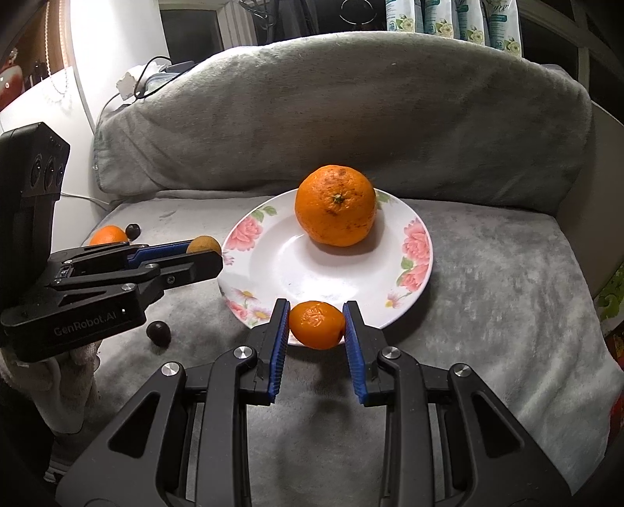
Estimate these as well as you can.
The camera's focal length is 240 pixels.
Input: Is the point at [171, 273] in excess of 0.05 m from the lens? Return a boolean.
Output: true
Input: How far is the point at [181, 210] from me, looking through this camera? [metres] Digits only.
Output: 0.330
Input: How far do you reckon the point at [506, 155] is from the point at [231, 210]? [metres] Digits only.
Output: 0.348
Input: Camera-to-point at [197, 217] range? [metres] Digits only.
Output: 0.307
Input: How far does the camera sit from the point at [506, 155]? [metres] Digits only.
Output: 0.188
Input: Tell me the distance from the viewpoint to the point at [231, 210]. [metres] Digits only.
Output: 0.304
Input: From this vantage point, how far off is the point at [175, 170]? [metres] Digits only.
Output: 0.335
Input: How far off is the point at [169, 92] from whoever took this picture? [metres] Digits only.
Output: 0.231
